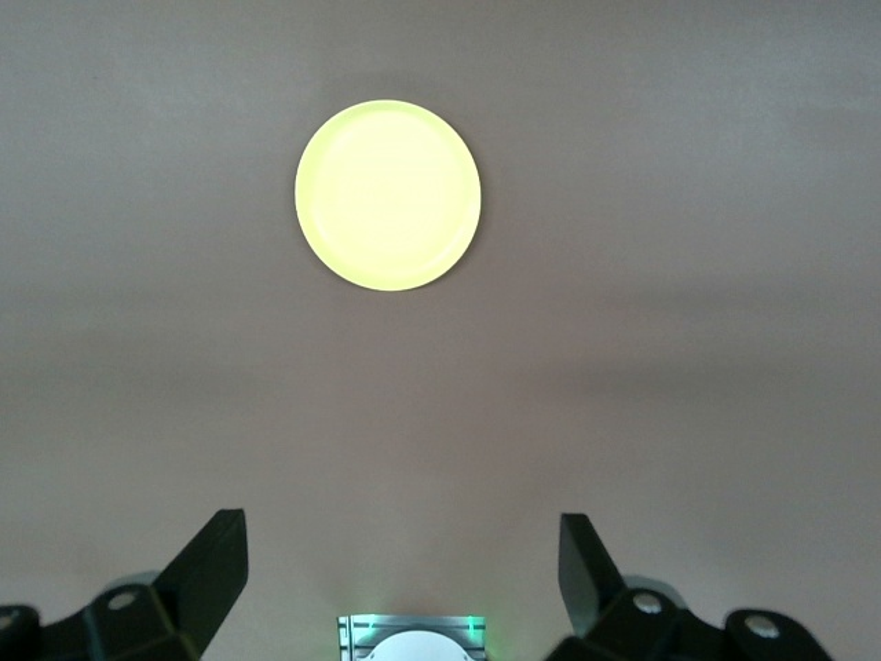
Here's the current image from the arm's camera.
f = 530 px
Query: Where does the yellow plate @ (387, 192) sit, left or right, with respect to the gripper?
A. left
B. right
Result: A.
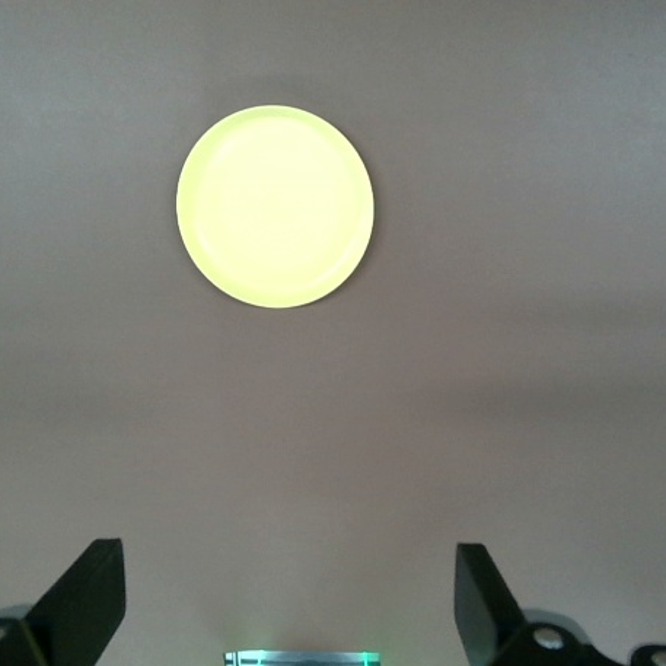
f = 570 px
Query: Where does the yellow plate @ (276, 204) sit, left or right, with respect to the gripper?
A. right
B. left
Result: B.
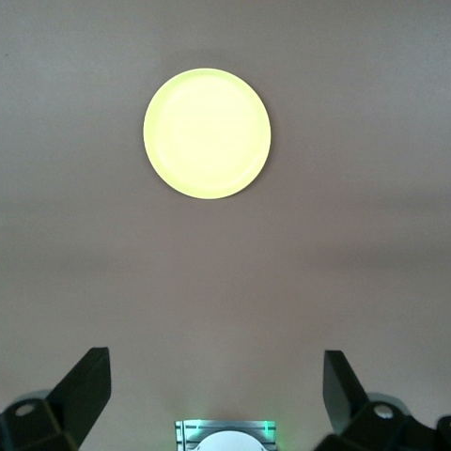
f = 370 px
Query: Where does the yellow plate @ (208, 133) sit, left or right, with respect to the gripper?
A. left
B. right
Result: A.
